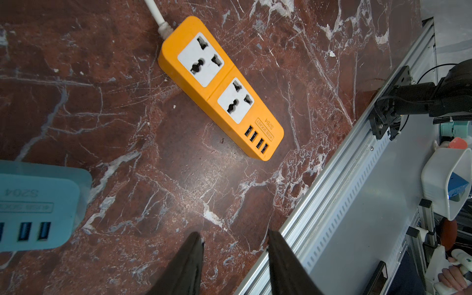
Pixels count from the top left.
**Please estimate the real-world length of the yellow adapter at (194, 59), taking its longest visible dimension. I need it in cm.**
about 15.8 cm

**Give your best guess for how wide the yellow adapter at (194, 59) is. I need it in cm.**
about 5.4 cm

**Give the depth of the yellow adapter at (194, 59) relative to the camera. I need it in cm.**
about 15.2 cm

